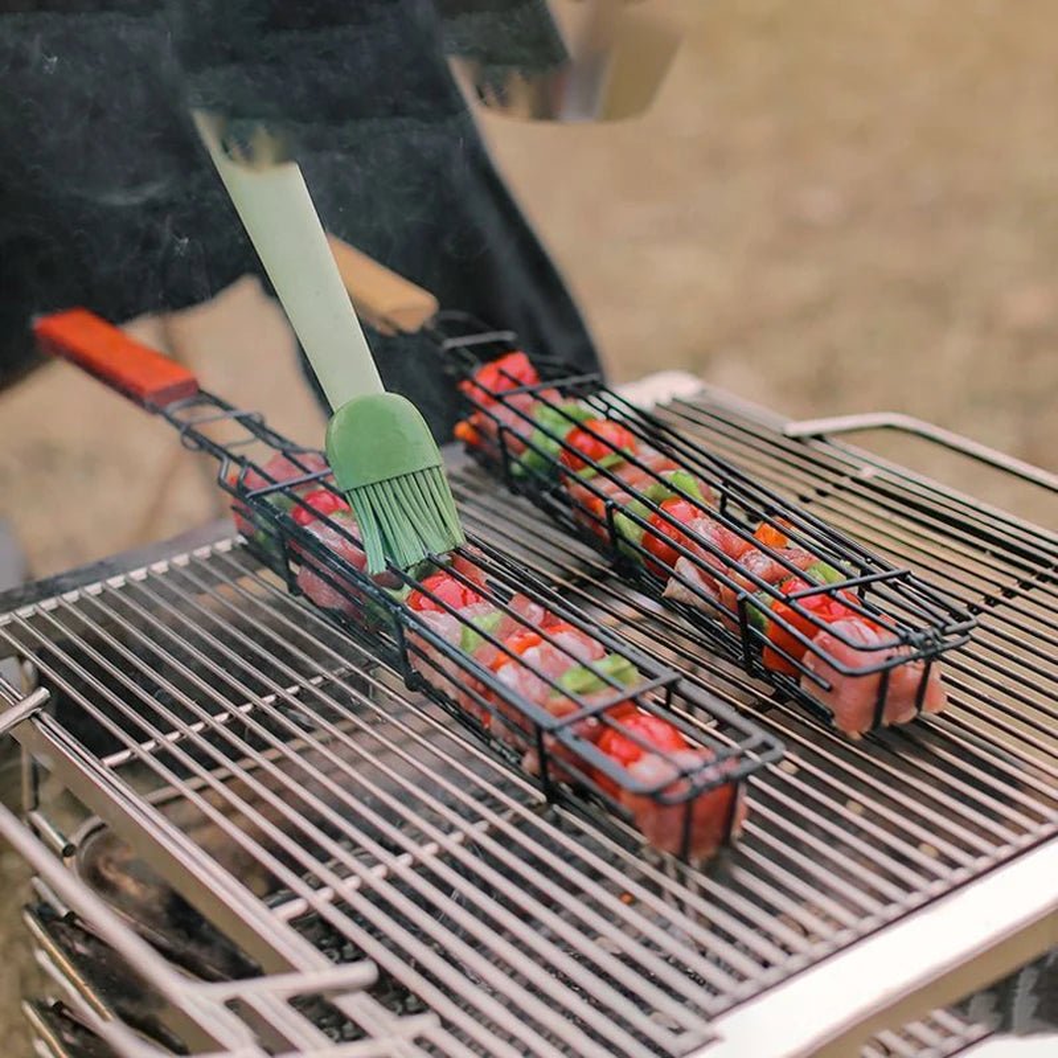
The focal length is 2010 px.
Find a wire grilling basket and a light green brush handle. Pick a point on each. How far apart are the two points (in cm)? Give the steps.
Wire grilling basket: pixel (483, 640), depth ~ 65.4 cm
Light green brush handle: pixel (295, 261), depth ~ 70.0 cm
Difference across the image ~ 14.6 cm
Depth difference = 70.0 - 65.4 = 4.6 cm
Total distance = sqrt(difference across the image**2 + depth difference**2) = sqrt(14.6**2 + 4.6**2) = 15.3 cm
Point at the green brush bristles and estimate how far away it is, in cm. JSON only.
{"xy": [406, 519], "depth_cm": 68.4}
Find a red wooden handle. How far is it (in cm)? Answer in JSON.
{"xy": [114, 357], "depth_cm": 80.7}
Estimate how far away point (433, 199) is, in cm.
89.0
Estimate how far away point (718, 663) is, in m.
0.689
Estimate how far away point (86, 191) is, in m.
0.827
